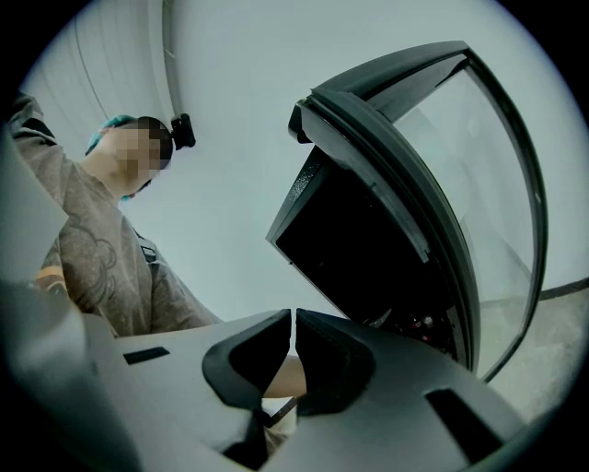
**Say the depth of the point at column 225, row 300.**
32.9 inches

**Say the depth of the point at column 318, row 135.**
4.0 inches

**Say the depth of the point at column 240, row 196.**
42.4 inches

